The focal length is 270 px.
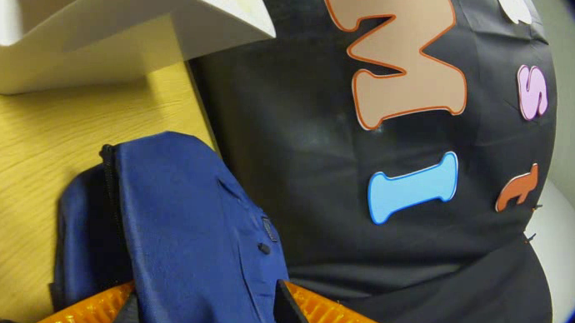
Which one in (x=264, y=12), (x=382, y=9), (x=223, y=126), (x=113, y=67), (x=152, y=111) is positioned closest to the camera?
(x=113, y=67)

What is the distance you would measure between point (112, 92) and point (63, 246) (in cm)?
19.4

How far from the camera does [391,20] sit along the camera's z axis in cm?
46.3

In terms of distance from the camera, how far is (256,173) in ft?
2.179

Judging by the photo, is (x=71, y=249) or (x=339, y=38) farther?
(x=339, y=38)

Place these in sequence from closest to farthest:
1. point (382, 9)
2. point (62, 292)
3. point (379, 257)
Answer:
1. point (62, 292)
2. point (382, 9)
3. point (379, 257)

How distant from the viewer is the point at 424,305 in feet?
2.458

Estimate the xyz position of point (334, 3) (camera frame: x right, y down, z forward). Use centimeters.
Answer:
(11.7, -35.9, 45.4)

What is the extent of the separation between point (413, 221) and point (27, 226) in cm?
83.2

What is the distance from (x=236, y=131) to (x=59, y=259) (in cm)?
54.1

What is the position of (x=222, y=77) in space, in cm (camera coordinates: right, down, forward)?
(-13.8, -22.1, 57.0)

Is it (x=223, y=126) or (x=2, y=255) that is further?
(x=223, y=126)

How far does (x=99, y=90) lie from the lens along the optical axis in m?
0.202

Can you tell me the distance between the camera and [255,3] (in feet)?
0.840

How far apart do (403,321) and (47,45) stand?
1087mm

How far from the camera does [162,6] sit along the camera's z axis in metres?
0.089

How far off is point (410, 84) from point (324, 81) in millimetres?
202

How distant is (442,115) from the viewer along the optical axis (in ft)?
1.906

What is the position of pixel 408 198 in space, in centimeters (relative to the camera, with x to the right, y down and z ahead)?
(34.2, 10.9, 68.7)

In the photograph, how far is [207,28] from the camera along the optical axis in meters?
0.146

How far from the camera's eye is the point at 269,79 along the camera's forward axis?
56.5 centimetres

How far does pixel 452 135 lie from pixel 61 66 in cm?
76.1

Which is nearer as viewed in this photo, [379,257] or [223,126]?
[223,126]
